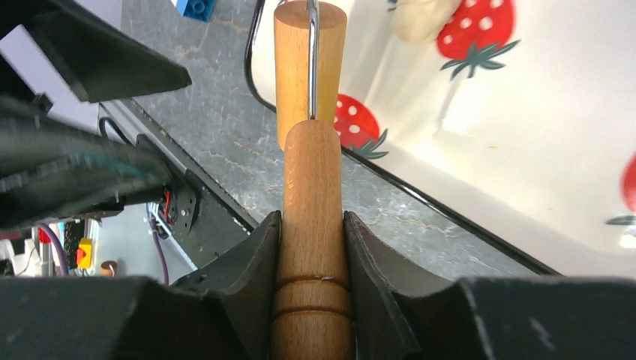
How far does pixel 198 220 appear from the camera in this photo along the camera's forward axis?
442 millimetres

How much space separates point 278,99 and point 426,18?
0.102 meters

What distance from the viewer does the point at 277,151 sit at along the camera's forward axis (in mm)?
332

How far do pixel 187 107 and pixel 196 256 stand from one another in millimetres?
206

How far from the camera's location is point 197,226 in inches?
17.44

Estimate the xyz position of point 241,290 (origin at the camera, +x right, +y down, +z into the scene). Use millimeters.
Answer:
(-17, 24, 72)

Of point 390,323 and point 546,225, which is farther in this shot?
point 546,225

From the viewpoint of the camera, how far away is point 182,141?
1.493ft

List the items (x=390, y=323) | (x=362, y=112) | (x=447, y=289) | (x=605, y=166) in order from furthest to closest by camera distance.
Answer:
(x=362, y=112) > (x=605, y=166) > (x=390, y=323) > (x=447, y=289)

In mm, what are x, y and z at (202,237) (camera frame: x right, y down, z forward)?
(-153, 75, 436)

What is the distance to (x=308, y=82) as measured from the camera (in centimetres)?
17.1

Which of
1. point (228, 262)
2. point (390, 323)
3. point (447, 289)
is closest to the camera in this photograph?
point (447, 289)

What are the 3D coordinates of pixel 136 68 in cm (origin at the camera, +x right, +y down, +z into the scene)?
(-11.5, -7.3, 20.7)

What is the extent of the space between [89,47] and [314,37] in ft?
0.459

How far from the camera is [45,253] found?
3.609ft

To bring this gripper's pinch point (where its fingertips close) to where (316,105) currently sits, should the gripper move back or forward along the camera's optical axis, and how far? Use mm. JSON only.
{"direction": "forward", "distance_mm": 26}

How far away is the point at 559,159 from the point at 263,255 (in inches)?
6.90

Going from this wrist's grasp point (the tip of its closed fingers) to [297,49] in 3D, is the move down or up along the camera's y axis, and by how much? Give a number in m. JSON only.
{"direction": "up", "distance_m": 0.086}

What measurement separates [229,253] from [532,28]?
7.97 inches

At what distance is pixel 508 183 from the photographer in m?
0.197

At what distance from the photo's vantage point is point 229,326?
61 millimetres

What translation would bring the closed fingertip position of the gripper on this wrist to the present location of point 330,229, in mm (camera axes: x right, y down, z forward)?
(6, 1, -28)

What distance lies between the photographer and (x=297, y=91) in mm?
187

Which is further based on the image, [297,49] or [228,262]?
[297,49]

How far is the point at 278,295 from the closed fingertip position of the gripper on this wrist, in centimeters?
4.8

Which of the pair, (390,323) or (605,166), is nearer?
(390,323)

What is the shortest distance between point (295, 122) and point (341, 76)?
0.090m
